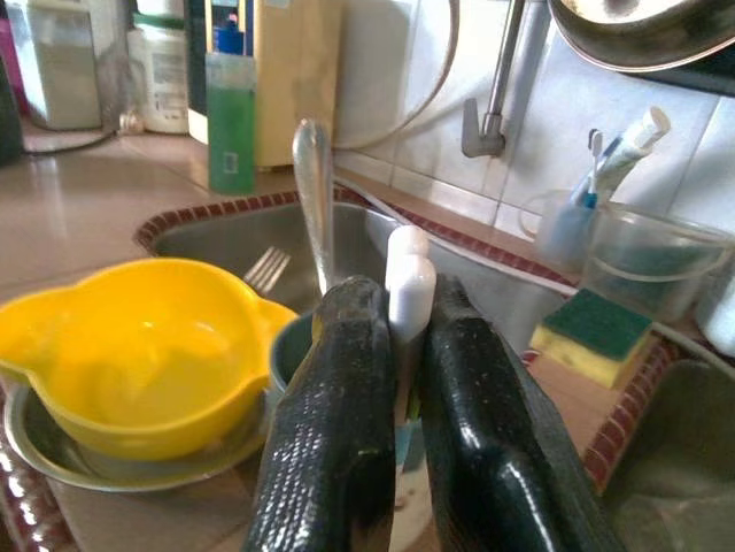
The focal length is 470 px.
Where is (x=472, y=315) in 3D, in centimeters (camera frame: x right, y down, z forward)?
(1.7, 0.8, 7.7)

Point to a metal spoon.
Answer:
[312,184]

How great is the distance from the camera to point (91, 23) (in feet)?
2.585

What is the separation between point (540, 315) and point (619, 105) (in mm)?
247

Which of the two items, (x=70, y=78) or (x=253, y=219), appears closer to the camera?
(x=253, y=219)

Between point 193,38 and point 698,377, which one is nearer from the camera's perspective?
point 698,377

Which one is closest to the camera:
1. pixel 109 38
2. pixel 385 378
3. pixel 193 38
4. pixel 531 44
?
pixel 385 378

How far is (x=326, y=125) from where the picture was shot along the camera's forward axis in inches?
29.87

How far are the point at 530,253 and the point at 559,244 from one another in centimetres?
5.5

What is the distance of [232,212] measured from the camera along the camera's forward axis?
0.599 metres

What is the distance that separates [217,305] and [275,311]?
3.9 centimetres

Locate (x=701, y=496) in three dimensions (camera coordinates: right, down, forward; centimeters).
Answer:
(26.1, 17.9, 36.3)

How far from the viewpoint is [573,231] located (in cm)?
51.3

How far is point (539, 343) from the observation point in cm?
38.3

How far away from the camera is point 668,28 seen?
40.6 cm

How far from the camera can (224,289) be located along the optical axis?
273mm

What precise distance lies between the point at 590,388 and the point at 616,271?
13.8 cm

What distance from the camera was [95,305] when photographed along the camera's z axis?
251 mm
